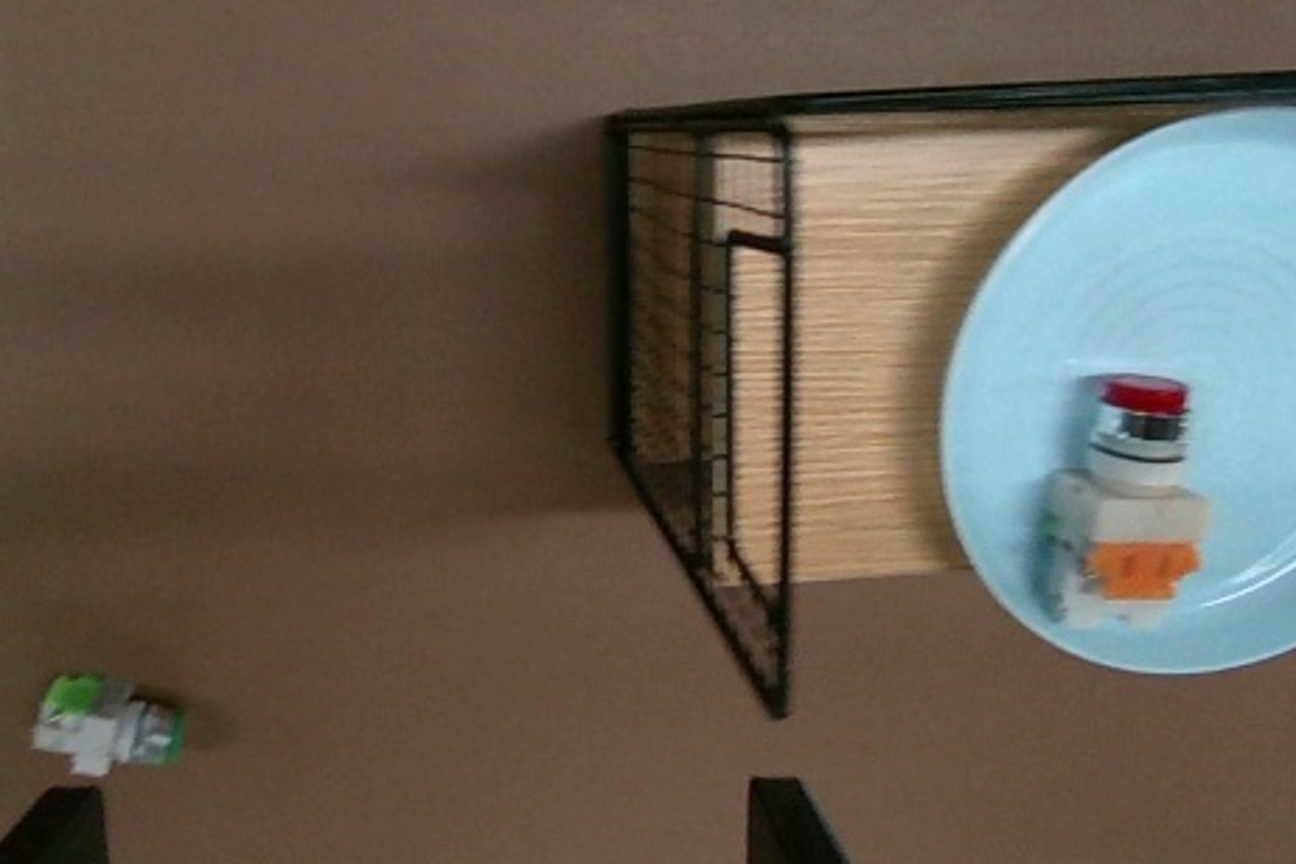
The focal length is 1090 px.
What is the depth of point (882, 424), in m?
0.35
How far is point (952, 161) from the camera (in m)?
0.33
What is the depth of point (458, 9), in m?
0.47
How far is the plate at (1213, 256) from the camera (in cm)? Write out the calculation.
True size ≈ 17.7 cm
Edges: (1165, 127), (1165, 671)
Apparent size = 671 - 127 = 544 px
Depth = focal length * true size / apparent size = 1090 * 17.7 / 544 = 35.5 cm
